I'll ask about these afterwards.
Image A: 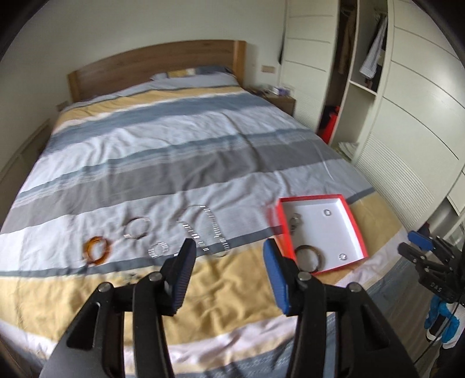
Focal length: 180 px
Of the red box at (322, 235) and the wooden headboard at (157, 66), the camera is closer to the red box.
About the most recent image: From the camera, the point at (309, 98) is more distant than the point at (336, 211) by 0.984 m.
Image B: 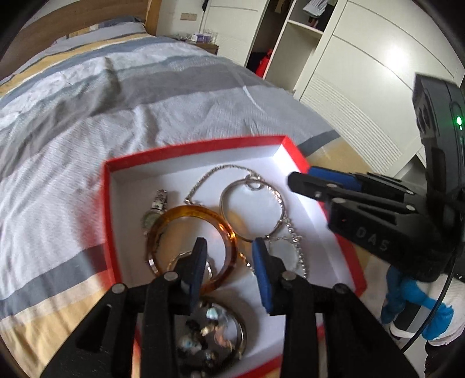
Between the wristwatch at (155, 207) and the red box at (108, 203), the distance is 0.045 m.
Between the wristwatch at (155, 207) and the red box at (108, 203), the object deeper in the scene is the wristwatch.
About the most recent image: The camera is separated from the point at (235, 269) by 0.147 m.
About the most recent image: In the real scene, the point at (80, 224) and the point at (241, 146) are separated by 0.184 m, point to point.
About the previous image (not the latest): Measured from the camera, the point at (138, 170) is 0.542 m away.
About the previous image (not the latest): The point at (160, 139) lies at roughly 0.687 m from the camera.
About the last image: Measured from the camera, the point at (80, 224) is 0.119 m away.
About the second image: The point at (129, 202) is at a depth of 0.147 m.
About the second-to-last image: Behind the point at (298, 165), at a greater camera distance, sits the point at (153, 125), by 0.209 m.
